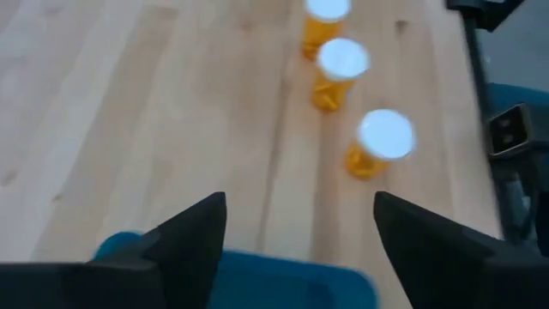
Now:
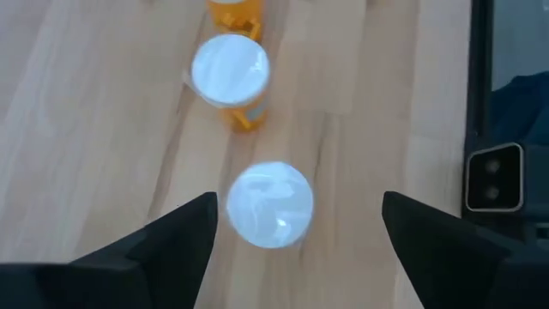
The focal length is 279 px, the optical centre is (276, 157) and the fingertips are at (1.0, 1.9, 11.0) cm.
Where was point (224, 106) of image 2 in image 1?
[335, 79]
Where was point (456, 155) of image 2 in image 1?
[477, 126]
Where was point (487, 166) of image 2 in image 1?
[501, 124]
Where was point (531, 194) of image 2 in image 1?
[537, 132]
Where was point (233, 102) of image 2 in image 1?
[342, 76]
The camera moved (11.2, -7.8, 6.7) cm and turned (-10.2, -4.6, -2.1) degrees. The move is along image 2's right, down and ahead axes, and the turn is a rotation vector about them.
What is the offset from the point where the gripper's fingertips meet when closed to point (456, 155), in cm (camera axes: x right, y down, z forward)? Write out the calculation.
In image 1: (477, 126)
Lens distortion: small
With the camera's turn undone = (477, 126) rotated by (10.2, 4.6, 2.1) degrees = (524, 79)
Disparity in y = 79 - 155 = -76 px
Pixels from centre = 79 - 157 = -78 px
Depth = (focal length * move down - pixels from centre * move ahead) / disparity = (279 * (-7.8) - (-78) * 6.7) / (-76) = (-2176.2 - (-522.6)) / (-76) = -1653.6 / (-76) = 21.8 cm
Right of the camera = (x - centre x) * depth / focal length = (456 - 276) * 21.8 / 279 = 14.1 cm
Down from the camera = (y - centre y) * depth / focal length = (155 - 157) * 21.8 / 279 = -0.2 cm
From the fingertips = (right, down, depth) - fingertips = (14.1, -0.2, 21.8) - (1.0, 1.9, 11.0) = (13.1, -2.1, 10.8) cm
Between the fingers? no
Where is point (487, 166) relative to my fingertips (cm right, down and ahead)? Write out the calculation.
In image 1: (501, 124)
Lens distortion: small
With the camera's turn undone = (501, 124) rotated by (10.2, 4.6, 2.1) degrees = (552, 77)
Disparity in y = 77 - 166 = -89 px
Pixels from centre = 77 - 157 = -80 px
Depth = (focal length * move down - pixels from centre * move ahead) / disparity = (279 * (-7.8) - (-80) * 6.7) / (-89) = (-2176.2 - (-536)) / (-89) = -1640.2 / (-89) = 18.4 cm
Right of the camera ≈ 14.1 cm
Down from the camera ≈ 0.7 cm
From the fingertips = (right, down, depth) - fingertips = (14.1, 0.7, 18.4) - (1.0, 1.9, 11.0) = (13.1, -1.2, 7.4) cm
Between the fingers? no
